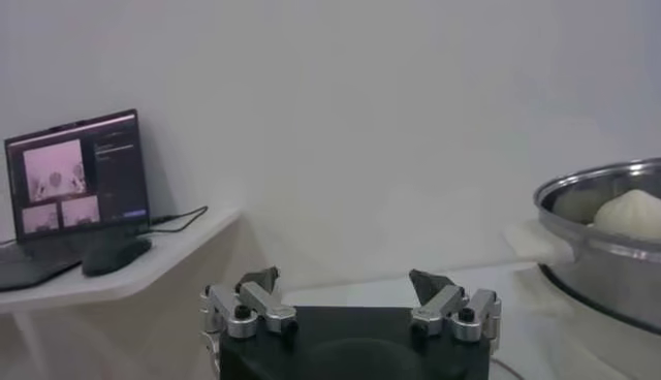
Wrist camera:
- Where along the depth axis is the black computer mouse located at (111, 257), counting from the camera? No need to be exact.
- 49 centimeters
